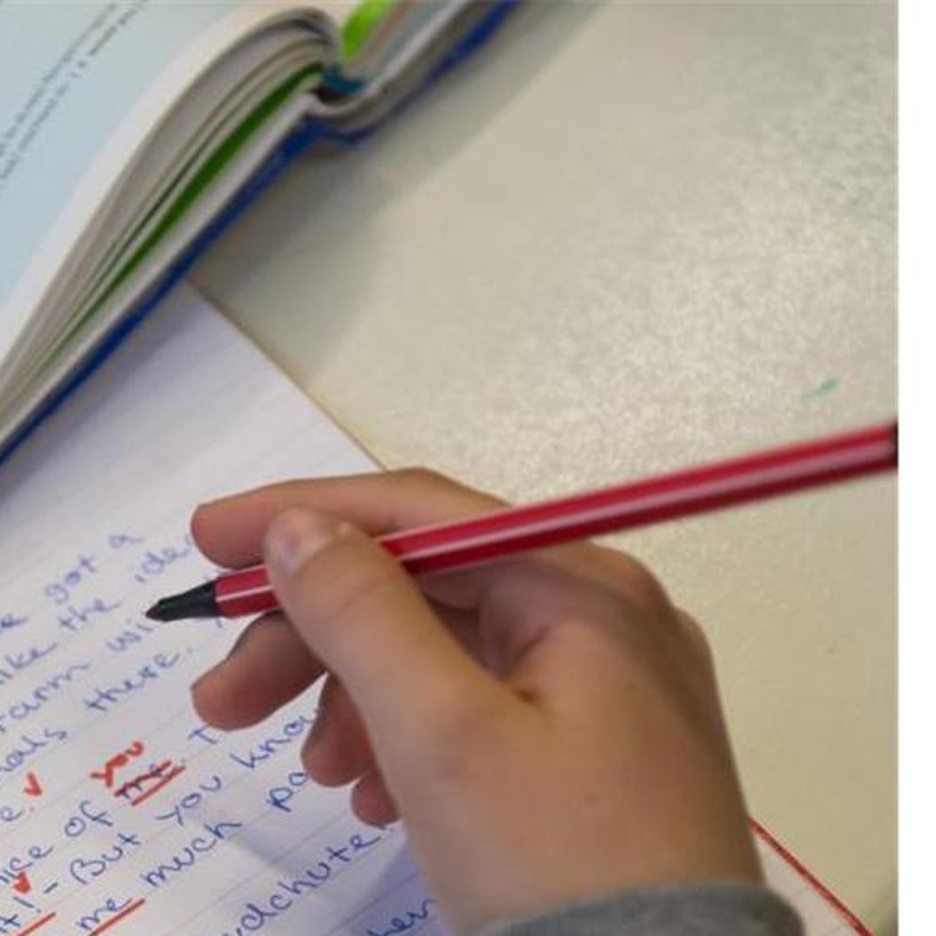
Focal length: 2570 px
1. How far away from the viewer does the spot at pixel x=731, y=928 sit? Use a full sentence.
The range from the camera to the spot at pixel x=731, y=928 is 46.1 cm.
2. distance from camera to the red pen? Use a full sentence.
The range from the camera to the red pen is 47.1 cm.
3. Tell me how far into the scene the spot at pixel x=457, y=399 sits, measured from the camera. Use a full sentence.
The z-distance from the camera to the spot at pixel x=457, y=399 is 60.2 cm.
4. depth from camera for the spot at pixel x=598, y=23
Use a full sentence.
From the viewpoint of this photo, the spot at pixel x=598, y=23 is 64.4 cm away.
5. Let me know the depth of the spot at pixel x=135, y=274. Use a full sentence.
The depth at the spot at pixel x=135, y=274 is 61.3 cm.
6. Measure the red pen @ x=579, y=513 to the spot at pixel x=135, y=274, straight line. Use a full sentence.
The direct distance between the red pen @ x=579, y=513 and the spot at pixel x=135, y=274 works out to 17.4 cm.
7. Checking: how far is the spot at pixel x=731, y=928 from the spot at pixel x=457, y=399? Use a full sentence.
The segment joining the spot at pixel x=731, y=928 and the spot at pixel x=457, y=399 has a length of 18.0 cm.
